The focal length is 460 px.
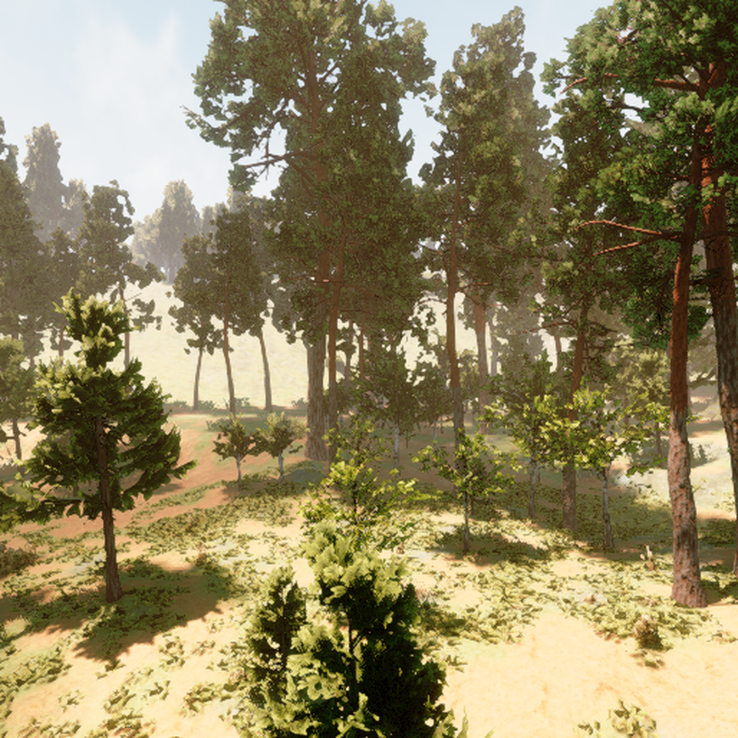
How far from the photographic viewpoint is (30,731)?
1120cm

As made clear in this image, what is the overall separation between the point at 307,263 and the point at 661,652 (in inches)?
1204

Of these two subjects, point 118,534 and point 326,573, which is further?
point 118,534

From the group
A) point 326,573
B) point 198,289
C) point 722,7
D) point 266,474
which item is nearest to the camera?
point 326,573

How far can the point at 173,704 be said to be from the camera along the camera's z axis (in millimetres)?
11904

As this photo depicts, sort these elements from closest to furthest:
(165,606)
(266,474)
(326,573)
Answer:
1. (326,573)
2. (165,606)
3. (266,474)

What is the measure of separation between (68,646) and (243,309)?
4108cm

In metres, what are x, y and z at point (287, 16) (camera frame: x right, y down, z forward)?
(-5.49, -23.54, 30.74)

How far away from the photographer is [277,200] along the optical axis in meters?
52.9

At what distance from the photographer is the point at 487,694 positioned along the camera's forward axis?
38.3 ft

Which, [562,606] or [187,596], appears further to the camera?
[187,596]

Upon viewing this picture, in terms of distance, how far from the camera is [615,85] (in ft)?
77.2

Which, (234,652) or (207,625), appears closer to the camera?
(234,652)

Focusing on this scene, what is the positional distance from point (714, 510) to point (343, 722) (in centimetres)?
3283

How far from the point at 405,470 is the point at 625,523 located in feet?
50.5

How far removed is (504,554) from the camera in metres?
20.5

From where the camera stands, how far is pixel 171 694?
12269mm

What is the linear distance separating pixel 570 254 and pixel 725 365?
34.3 ft

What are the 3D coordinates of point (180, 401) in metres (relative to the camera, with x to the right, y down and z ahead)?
(-28.61, 4.87, 67.85)

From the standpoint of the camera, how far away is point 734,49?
12801mm

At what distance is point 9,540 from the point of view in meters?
26.1

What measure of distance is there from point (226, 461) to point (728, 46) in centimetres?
4222

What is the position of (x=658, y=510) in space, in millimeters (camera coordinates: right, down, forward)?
(18736, 9211, 30817)
